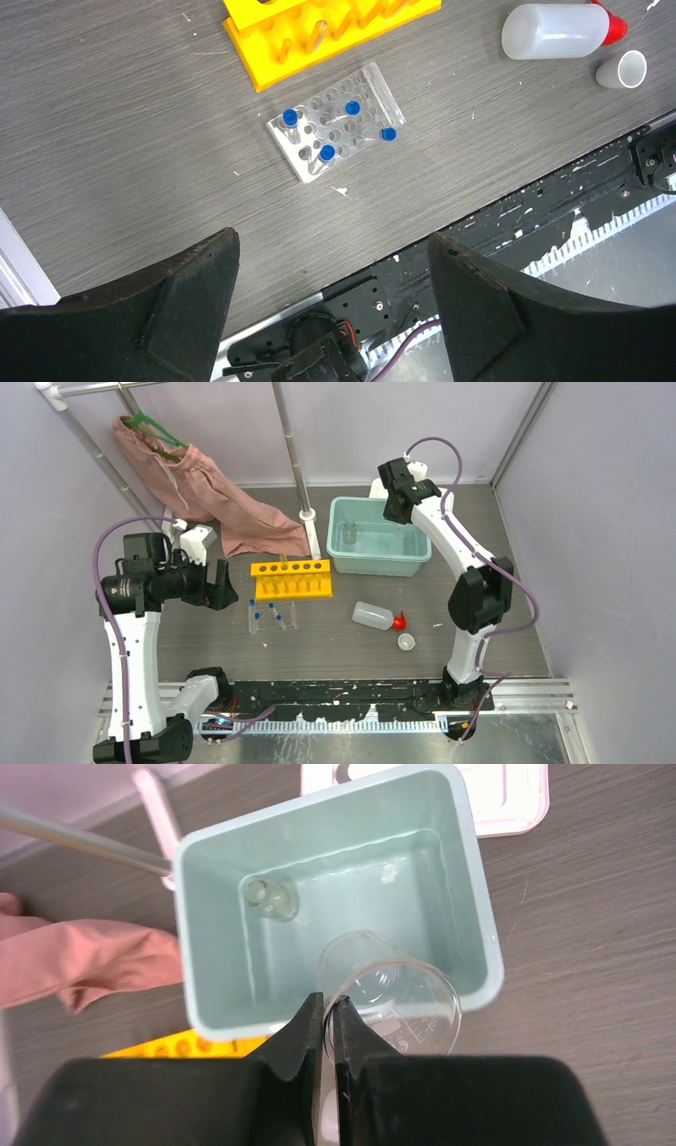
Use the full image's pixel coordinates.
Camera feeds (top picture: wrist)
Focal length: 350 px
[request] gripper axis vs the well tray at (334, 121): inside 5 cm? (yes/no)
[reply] no
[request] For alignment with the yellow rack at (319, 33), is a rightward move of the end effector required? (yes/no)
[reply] no
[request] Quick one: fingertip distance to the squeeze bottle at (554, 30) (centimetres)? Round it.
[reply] 38 cm
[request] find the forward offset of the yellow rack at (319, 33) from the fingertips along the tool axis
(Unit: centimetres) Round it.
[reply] 22 cm
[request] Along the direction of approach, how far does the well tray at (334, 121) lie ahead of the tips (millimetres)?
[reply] 221 mm
